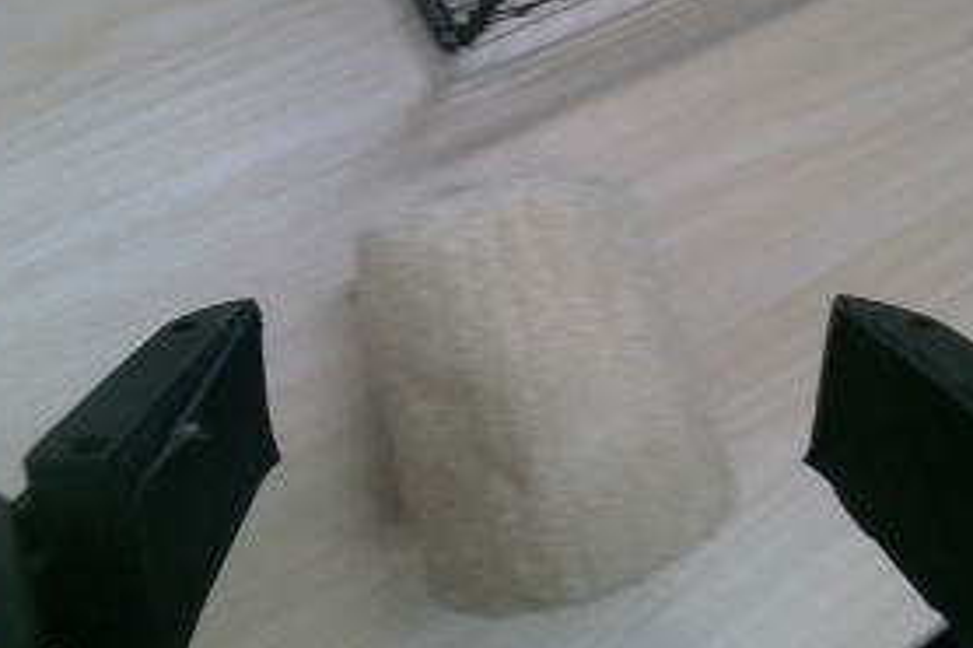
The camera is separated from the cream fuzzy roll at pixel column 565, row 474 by 132 millimetres.
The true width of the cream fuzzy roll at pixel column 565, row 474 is 57 millimetres.
